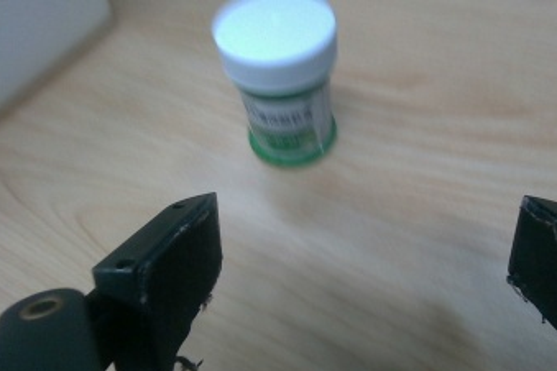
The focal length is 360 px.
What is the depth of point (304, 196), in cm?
14.6
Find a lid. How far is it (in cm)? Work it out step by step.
Position in the image: (275, 40)
Endpoints: (217, 46), (336, 46)
Span in pixels = 336 − 217 = 119 px
Physical span ≈ 3.8 cm
Depth = focal length × physical span / span in pixels = 360 × 3.8 / 119 = 11.5 cm
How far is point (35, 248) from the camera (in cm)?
13.5
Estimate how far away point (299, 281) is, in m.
0.13
